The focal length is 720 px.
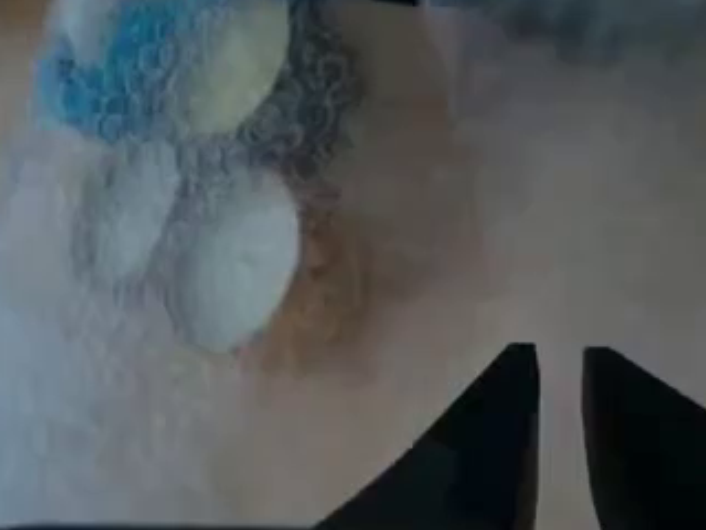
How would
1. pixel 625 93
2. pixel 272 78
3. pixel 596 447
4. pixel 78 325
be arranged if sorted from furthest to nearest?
1. pixel 78 325
2. pixel 272 78
3. pixel 625 93
4. pixel 596 447

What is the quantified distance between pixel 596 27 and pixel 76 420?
234mm

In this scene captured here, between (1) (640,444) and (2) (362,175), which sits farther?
(2) (362,175)

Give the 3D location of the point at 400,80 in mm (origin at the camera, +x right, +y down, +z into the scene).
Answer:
(17, -64, 246)

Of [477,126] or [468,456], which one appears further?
[477,126]

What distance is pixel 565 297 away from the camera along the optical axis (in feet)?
0.606

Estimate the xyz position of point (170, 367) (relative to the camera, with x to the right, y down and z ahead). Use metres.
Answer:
(-0.064, 0.037, 0.275)

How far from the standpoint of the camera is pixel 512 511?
62 millimetres

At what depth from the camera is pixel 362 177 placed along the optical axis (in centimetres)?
24.4

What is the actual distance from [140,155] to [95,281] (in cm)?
4.8

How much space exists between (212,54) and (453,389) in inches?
5.80

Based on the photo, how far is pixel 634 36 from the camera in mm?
192

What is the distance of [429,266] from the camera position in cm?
21.7

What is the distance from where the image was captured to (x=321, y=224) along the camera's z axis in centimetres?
22.0

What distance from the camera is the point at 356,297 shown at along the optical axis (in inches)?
9.06

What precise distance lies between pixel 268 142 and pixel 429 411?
0.330 ft

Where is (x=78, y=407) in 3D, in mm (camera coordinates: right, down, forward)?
(-101, 53, 293)

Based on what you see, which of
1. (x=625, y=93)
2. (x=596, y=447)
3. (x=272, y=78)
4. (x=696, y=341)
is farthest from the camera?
(x=272, y=78)

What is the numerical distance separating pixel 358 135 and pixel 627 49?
0.097 metres

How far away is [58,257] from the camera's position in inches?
11.79

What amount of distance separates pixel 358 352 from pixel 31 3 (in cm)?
35.5

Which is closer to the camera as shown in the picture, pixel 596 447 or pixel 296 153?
pixel 596 447

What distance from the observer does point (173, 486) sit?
25.9cm
